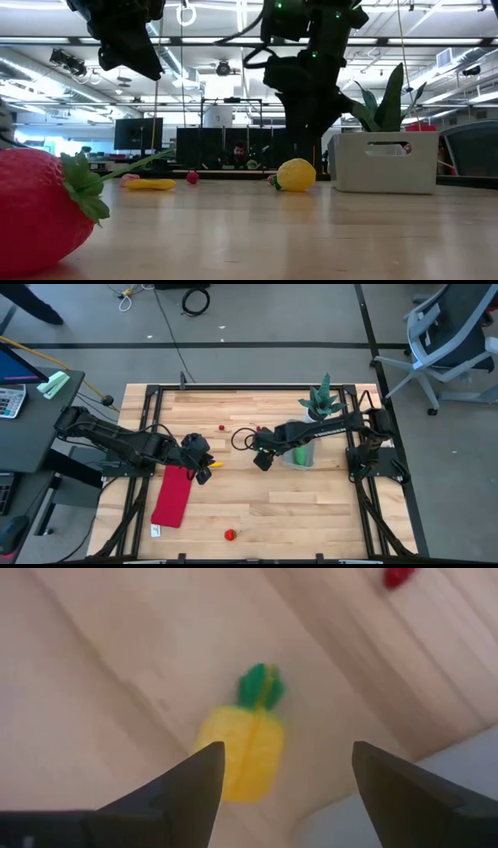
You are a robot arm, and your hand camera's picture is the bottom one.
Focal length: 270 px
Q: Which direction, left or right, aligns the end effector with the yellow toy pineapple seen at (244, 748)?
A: left
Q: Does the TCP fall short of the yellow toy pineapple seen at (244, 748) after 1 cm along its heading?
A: yes
